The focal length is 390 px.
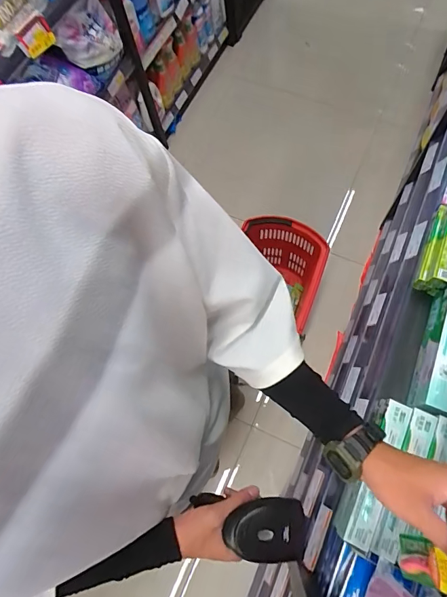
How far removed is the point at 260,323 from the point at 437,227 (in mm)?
544

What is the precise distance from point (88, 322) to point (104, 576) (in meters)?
0.349

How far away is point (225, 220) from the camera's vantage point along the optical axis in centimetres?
38.8

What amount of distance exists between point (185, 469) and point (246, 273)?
9.52 inches

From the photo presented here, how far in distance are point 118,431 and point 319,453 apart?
812 millimetres

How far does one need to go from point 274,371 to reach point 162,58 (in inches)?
65.87

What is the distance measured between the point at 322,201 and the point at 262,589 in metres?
1.895

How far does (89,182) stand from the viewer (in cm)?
24.6

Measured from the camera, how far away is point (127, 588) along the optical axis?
1366mm

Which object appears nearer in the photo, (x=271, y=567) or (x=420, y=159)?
(x=271, y=567)

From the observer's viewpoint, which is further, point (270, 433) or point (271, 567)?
point (270, 433)

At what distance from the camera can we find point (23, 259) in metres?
0.218

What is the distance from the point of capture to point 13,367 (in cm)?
21.8

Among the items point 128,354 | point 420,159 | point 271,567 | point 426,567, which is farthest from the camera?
point 420,159

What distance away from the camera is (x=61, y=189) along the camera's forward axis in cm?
23.5

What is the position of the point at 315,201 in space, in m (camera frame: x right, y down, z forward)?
(0.561, -0.587, 2.301)

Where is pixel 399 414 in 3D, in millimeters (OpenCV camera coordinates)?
(290, 190, 618)

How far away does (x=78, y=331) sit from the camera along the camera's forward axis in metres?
0.251

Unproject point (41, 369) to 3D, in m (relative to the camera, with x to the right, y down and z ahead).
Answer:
(-0.104, 0.040, 0.231)

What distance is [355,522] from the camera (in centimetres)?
57.4

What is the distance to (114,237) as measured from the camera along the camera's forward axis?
10.81 inches

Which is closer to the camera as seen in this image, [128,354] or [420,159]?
[128,354]

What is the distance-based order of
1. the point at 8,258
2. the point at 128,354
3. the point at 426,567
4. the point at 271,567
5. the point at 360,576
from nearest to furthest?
1. the point at 8,258
2. the point at 128,354
3. the point at 426,567
4. the point at 360,576
5. the point at 271,567
